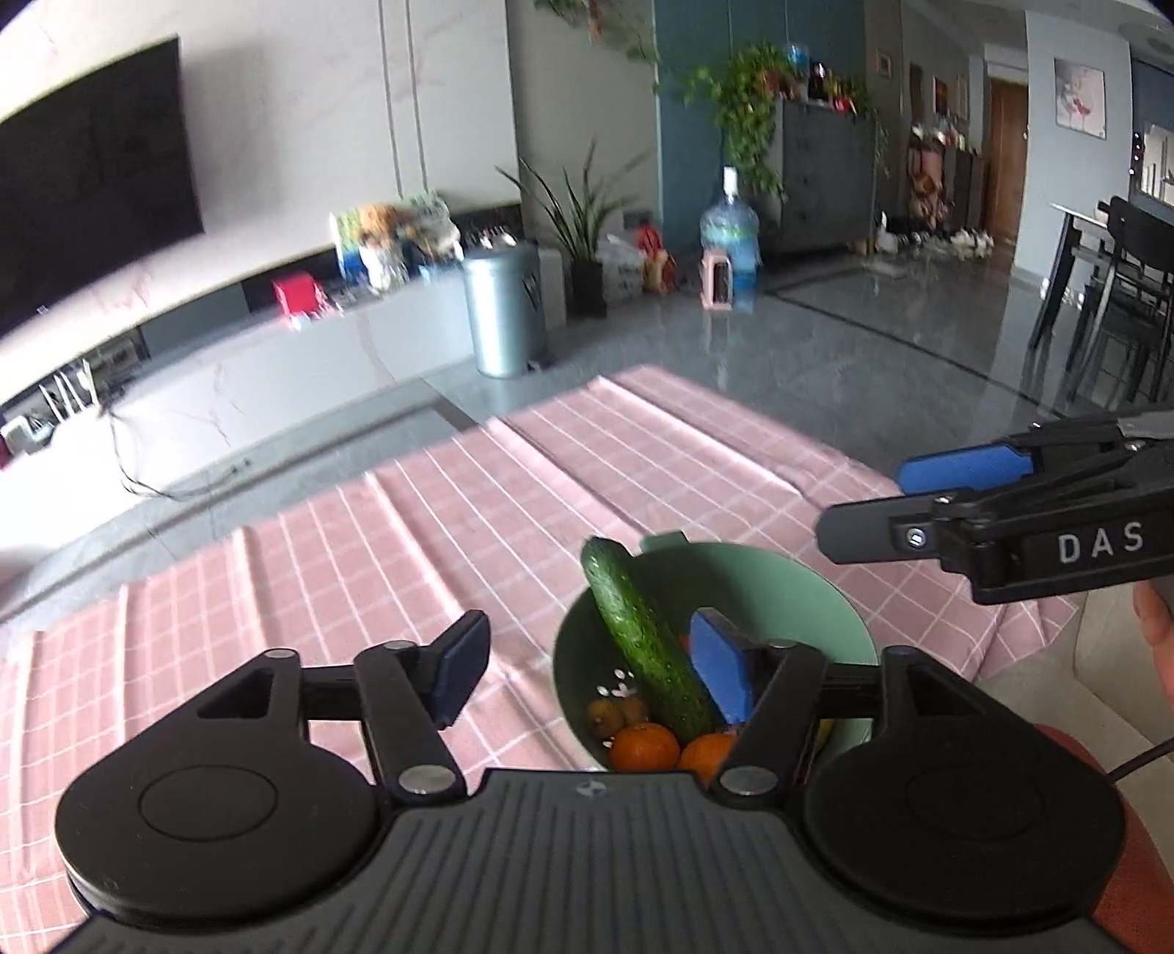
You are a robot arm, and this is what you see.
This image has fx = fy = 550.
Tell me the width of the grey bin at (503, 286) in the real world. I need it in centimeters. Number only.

23.7

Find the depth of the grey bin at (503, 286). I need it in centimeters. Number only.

158.1

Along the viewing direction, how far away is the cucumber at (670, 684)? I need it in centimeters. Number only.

31.9

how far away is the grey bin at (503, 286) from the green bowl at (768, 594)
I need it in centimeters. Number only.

144.8

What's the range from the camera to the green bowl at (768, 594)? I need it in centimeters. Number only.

37.4

